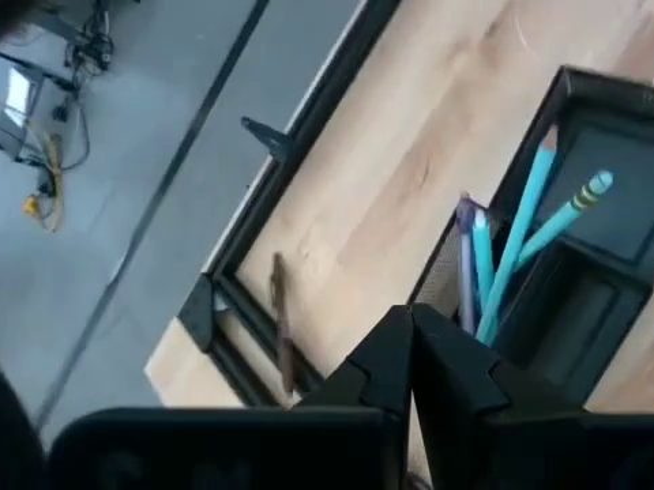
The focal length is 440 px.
(1) Checking: how far is pixel 416,211 from my camera right now? Tell me briefly.
Solution: Pixel 416,211 sits about 0.37 metres away.
(2) Determine whether pixel 387,106 or pixel 83,396 is closer to the camera. Tell me briefly.
Solution: Pixel 387,106 is in front.
(3) Check if pixel 233,106 is closer to camera than pixel 93,97.
Solution: Yes
(4) Next, the distance between pixel 93,97 and pixel 413,256. Tell me briefly.
Solution: About 2.69 metres apart.
(5) distance pixel 83,396 and pixel 387,106
Tell me briefly.
Solution: It's about 2.37 metres.
(6) Compute the depth of pixel 138,193 in camera coordinates. Tell me briefly.
Solution: The camera is 2.18 metres from pixel 138,193.
(7) Looking at this photo, what's the depth of pixel 413,256? Tell me briefly.
Solution: The camera is 0.36 metres from pixel 413,256.
(8) how far is pixel 233,106 from pixel 416,211 in real life
Tell me briefly.
Solution: Approximately 1.66 metres.
